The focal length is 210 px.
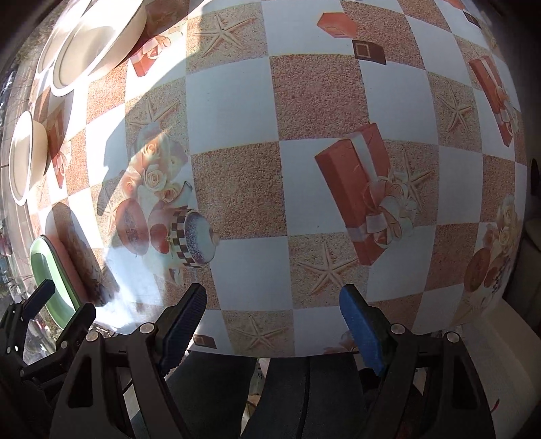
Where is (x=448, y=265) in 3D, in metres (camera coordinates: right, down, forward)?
(0.172, 0.034, 0.150)

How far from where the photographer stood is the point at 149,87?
133mm

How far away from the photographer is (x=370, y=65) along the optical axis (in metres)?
0.110

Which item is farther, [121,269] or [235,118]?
[121,269]

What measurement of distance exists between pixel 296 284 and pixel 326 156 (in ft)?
0.342

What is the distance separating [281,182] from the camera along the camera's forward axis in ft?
0.488

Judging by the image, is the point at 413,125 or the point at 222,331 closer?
the point at 413,125

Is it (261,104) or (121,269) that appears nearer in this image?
(261,104)

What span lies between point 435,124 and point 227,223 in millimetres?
191

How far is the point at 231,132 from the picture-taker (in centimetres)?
14.2

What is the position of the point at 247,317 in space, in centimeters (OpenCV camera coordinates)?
(-2.4, 8.3, 18.8)

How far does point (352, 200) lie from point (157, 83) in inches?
7.66

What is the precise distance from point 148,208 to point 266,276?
0.401ft

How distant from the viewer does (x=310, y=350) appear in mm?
196

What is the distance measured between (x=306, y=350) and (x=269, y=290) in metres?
0.088

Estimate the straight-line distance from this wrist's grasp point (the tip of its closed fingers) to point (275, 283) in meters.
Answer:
0.045

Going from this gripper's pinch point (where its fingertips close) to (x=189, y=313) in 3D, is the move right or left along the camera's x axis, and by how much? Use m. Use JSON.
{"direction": "left", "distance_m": 0.039}

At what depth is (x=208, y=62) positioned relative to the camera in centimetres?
12.3

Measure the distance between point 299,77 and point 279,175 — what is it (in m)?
0.077

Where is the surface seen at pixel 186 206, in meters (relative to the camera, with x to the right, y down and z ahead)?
(-0.070, -0.020, 0.162)

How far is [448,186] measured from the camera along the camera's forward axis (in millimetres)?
129

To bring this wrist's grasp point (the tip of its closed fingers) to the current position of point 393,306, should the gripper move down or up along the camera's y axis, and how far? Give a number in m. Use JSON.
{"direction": "down", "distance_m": 0.038}

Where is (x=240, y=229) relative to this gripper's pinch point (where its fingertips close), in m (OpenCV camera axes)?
(-0.026, -0.037, 0.034)

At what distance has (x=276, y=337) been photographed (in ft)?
0.633

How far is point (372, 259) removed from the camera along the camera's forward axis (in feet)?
0.518
